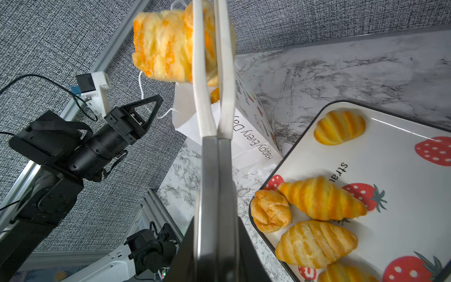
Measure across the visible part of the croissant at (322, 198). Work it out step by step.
True span ≈ 7.5 cm
Endpoints: (310, 217), (333, 183)
Apparent span = √((333 − 310)² + (217 − 183)²) = 41 px
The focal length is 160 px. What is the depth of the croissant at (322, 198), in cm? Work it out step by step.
Distance from the camera = focal length × true span ÷ apparent span = 160 × 7.5 ÷ 41 = 29.3 cm
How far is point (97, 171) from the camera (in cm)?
30.9
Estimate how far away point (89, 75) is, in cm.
28.4
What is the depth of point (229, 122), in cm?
7.1
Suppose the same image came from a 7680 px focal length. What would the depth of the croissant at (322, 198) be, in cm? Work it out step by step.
Distance from the camera = focal length × true span ÷ apparent span = 7680 × 7.5 ÷ 41 = 1404.9 cm
